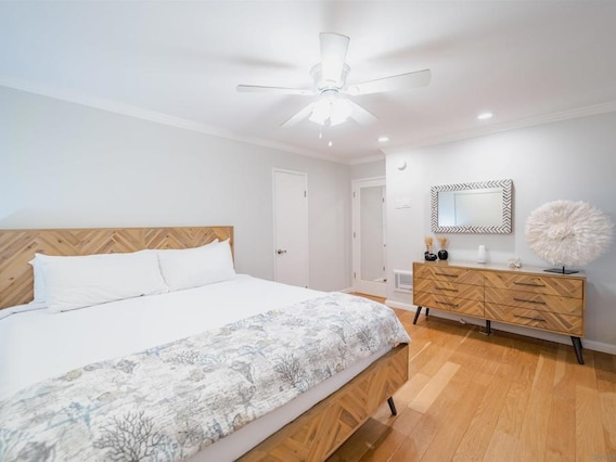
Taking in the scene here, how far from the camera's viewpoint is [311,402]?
4.65 feet

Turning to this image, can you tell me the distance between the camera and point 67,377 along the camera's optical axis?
42.1 inches

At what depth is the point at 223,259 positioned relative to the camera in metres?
2.95

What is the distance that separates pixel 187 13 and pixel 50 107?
1.65 meters

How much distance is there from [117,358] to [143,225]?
188 cm

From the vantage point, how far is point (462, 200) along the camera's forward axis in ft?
12.2

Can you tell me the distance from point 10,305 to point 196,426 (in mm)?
2172

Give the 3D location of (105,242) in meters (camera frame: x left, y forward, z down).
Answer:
(1.82, 2.51, 0.10)

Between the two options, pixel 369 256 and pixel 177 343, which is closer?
pixel 177 343

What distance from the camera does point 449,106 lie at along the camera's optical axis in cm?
285

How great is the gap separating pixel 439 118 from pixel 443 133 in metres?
0.67

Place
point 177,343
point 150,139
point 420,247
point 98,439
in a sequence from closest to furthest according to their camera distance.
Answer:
point 98,439
point 177,343
point 150,139
point 420,247

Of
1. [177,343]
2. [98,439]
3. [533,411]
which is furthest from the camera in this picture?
[533,411]

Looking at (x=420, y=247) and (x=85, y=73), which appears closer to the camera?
(x=85, y=73)

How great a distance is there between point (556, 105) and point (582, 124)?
40 cm

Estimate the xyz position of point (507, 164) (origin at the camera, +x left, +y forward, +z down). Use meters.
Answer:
(-2.31, 3.42, -0.78)

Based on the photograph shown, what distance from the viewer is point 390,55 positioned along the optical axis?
195cm

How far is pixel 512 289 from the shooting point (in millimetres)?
3045

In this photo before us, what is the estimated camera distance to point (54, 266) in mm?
2013

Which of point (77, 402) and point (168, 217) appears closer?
point (77, 402)

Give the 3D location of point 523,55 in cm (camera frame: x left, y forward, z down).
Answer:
(-145, 199, -119)

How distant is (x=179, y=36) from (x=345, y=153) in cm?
334

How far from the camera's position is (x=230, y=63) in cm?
199
